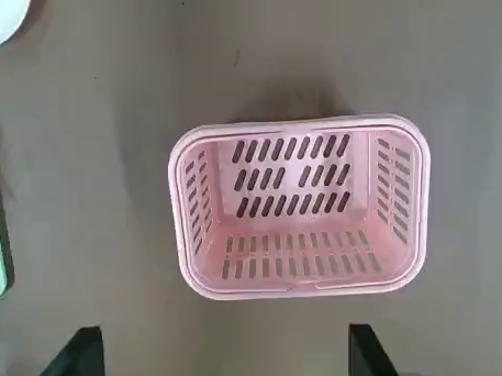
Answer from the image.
will need to grip the small pink basket at (309, 207), how wide is it
=> I'd say 27.3 cm.
